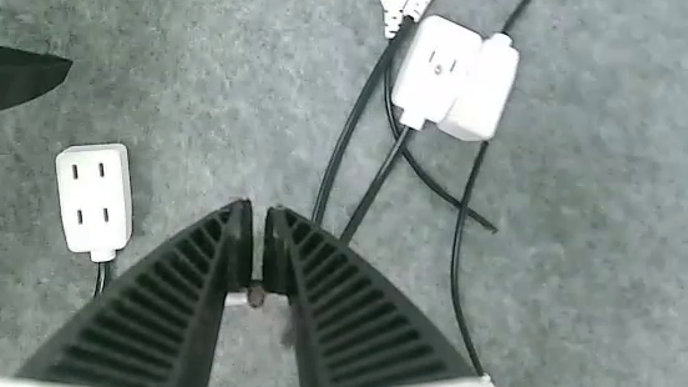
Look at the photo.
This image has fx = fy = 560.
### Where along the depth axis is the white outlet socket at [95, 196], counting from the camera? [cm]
28 cm

